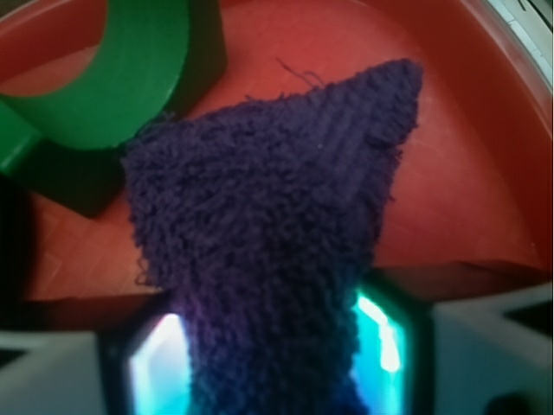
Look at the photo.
Q: Are the camera and the surface at 75,260 separated by more than 10 cm?
A. No B. Yes
A: A.
Q: How far does the camera sit from the surface at 241,16?
A. 5.9 cm B. 10.0 cm C. 17.0 cm D. 28.7 cm
A: B.
Q: Tell me the distance from the viewpoint to the surface at 449,110.
A. 13.8 cm B. 6.0 cm C. 9.1 cm
A: C.
Q: What is the Euclidean distance between the surface at 125,249 and the surface at 241,16?
A. 5.8 cm B. 9.0 cm
A: B.
Q: Tell me the distance from the viewpoint to the surface at 476,188.
A. 4.0 cm B. 0.9 cm C. 8.4 cm D. 1.9 cm
A: C.
Q: Between the surface at 75,260 and the surface at 465,159, what's the distance?
A. 3.1 cm B. 7.8 cm C. 5.0 cm D. 12.3 cm
A: D.
